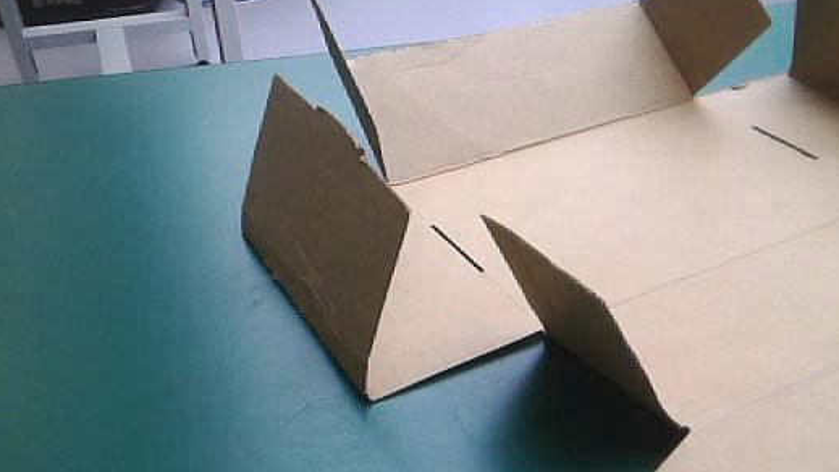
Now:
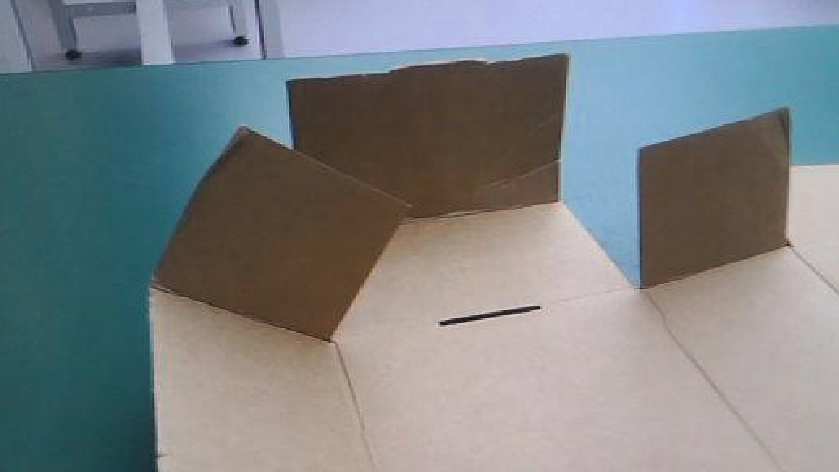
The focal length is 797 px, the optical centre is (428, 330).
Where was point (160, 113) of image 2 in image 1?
[120, 117]
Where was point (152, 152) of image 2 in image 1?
[114, 153]
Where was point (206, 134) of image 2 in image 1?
[166, 134]
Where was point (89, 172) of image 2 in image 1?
[51, 175]
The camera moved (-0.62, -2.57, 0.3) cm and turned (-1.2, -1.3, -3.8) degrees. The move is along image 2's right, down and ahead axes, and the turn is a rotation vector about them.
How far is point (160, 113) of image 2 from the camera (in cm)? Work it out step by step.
Same point in image 1: (120, 117)
Lens distortion: small
Corrected for the turn = (120, 117) rotated by (1.2, 1.3, 3.8) degrees = (154, 82)
Shift in y = 82 - 113 = -31 px
Pixels from centre = 82 - 330 = -248 px
Depth = (focal length * move down - pixels from centre * move ahead) / shift = (797 * (-2.57) - (-248) * 0.3) / (-31) = (-2048.29 - (-74.4)) / (-31) = -1973.89 / (-31) = 63.7 cm
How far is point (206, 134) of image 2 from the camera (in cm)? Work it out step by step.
Same point in image 1: (166, 134)
Lens distortion: small
Corrected for the turn = (166, 134) rotated by (1.2, 1.3, 3.8) degrees = (199, 101)
Shift in y = 101 - 134 = -33 px
Pixels from centre = 101 - 330 = -229 px
Depth = (focal length * move down - pixels from centre * move ahead) / shift = (797 * (-2.57) - (-229) * 0.3) / (-33) = (-2048.29 - (-68.7)) / (-33) = -1979.59 / (-33) = 60.0 cm
